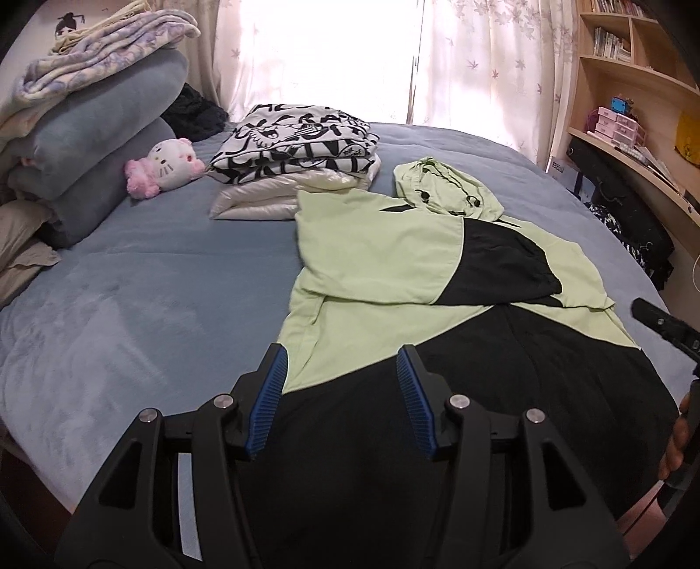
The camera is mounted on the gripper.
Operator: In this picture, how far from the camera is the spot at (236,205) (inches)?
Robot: ~20.2in
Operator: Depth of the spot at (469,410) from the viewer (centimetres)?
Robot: ~6.8cm
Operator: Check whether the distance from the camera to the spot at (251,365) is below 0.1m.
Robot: no
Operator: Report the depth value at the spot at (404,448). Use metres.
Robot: ~0.211m
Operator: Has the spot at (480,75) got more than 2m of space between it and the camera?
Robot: no
